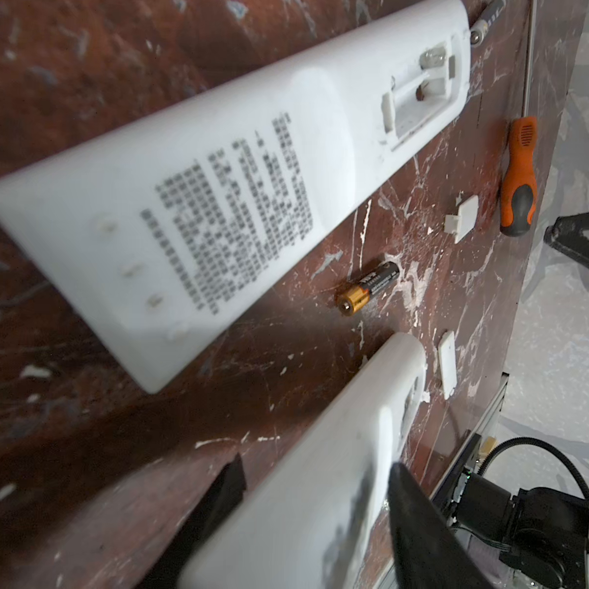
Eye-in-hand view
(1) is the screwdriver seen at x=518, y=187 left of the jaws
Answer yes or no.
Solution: no
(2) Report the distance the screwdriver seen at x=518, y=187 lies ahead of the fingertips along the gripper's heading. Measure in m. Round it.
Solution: 0.26 m
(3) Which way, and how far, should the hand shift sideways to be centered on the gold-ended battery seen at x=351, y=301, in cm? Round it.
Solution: 2 cm to the right
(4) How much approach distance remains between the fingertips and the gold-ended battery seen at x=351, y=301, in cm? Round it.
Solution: 7 cm
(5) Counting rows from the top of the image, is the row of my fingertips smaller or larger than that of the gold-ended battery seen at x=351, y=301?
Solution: larger
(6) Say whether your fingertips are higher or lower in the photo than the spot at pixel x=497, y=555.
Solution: higher
